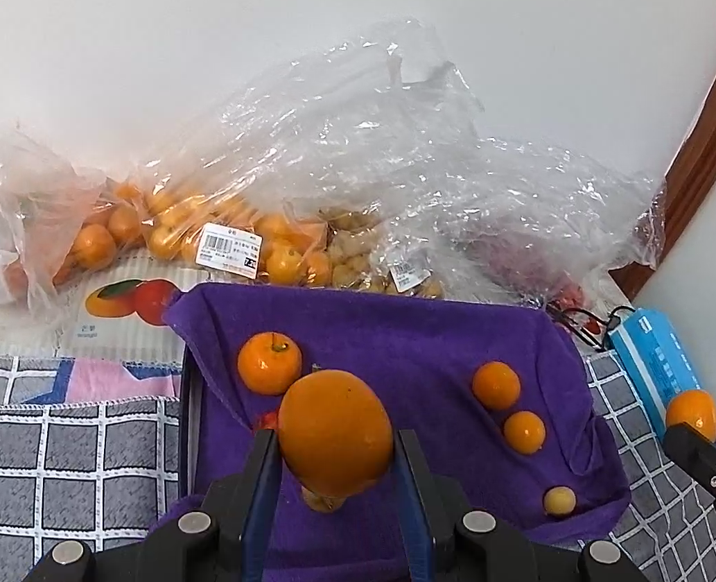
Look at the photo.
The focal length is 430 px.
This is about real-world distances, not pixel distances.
Now find how far the point at x=475, y=107 is from the point at x=142, y=55. Answer: 12.3 in
Check which of the point at x=345, y=262 and the point at x=64, y=536 is farther from the camera. Answer: The point at x=345, y=262
Give me the depth of the point at x=142, y=55. Answer: 11.9 in
Let me know the depth of the point at x=475, y=107. Answer: 14.9 in
At what distance from the camera does the point at x=105, y=517 appear? Answer: 7.4 in
Tell me if the point at x=342, y=296 is nearer to the camera than 26 in. (Y/N) Answer: Y
Between the point at x=342, y=296 and the point at x=105, y=517, how far is it? Answer: 9.1 in
